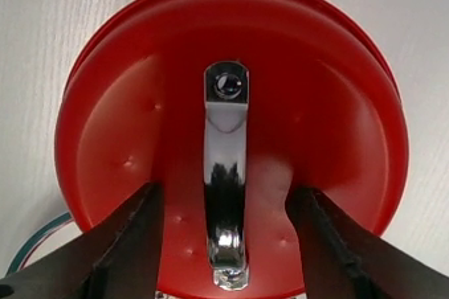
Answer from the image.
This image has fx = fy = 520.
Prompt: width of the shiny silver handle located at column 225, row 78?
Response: 0.011 m.

